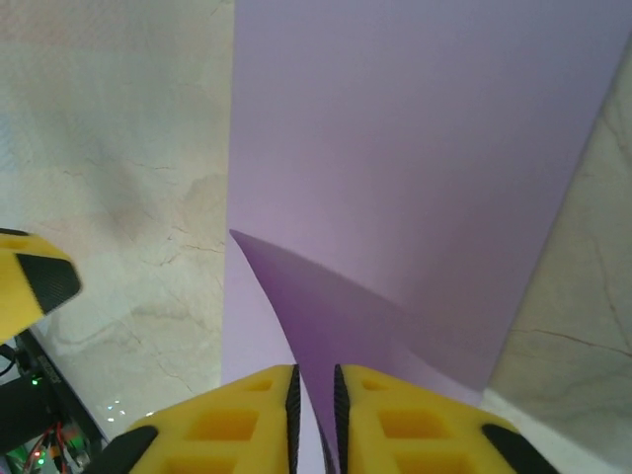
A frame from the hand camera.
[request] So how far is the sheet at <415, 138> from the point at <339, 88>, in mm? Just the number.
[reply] 25
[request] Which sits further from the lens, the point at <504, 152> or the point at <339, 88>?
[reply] point at <339, 88>
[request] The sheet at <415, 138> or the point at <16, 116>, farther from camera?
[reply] point at <16, 116>
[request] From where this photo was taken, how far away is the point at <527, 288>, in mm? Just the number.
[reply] 82
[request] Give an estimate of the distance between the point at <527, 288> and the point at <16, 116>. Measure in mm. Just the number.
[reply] 336
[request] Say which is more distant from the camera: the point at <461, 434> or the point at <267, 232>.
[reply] point at <267, 232>
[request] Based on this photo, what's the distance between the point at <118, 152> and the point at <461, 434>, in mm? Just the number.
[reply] 187
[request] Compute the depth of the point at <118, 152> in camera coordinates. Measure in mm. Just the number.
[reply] 187
